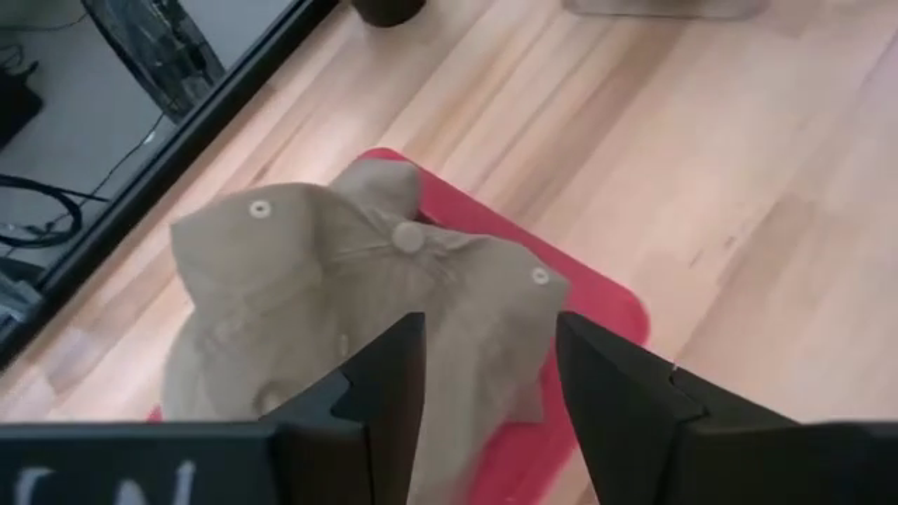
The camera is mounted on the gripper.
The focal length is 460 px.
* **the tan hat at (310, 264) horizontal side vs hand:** Left.
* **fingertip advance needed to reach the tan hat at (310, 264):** 3 in.
